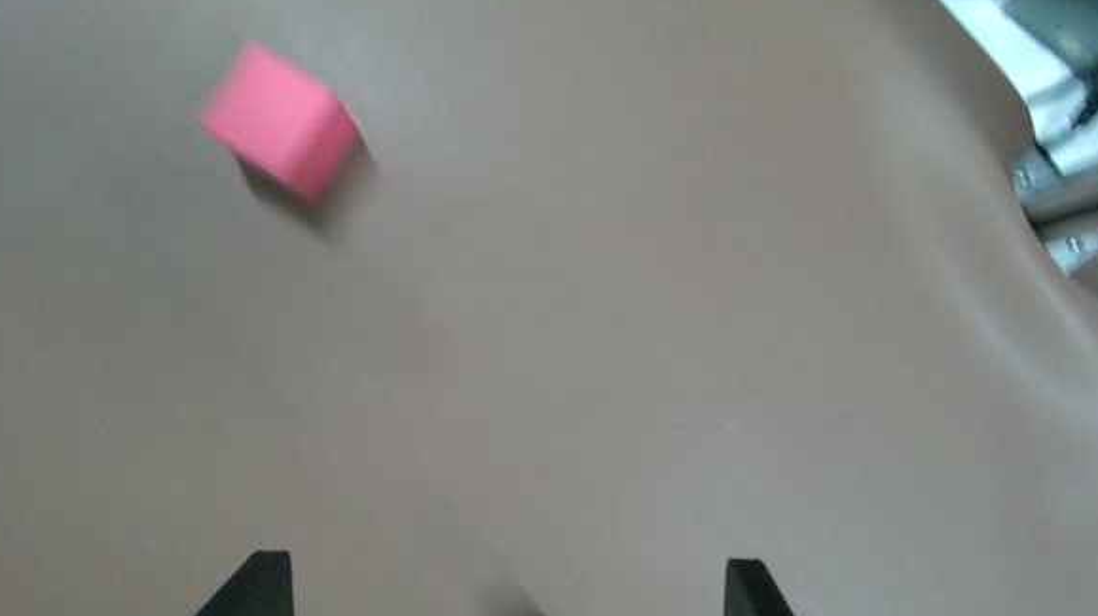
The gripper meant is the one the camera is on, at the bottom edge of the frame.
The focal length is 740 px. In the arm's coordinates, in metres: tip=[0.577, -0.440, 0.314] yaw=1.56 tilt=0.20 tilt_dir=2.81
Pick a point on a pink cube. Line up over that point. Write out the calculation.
Pink cube: pixel (270, 112)
Going straight down, the gripper lands at: (511, 466)
Gap right in the picture ~ -0.139 m
Gap up in the picture ~ 0.214 m
Picture right, in the arm's axes = (cos(yaw), sin(yaw)) = (cos(1.56), sin(1.56)) = (0.011, 1.000)
Picture up, in the arm's axes = (-sin(yaw), cos(yaw)) = (-1.000, 0.011)
Move = gap right * picture right + gap up * picture up = -0.139 * (0.011, 1.000) + 0.214 * (-1.000, 0.011) = (-0.216, -0.137) m
Goal = tip + move = (0.577, -0.440) + (-0.216, -0.137) = (0.361, -0.577) m
Length of the move = sqrt((-0.216)**2 + (-0.137)**2) = 0.256 m
Lined up before the move (within 0.02 m)? 0.256 >= 0.02, so no
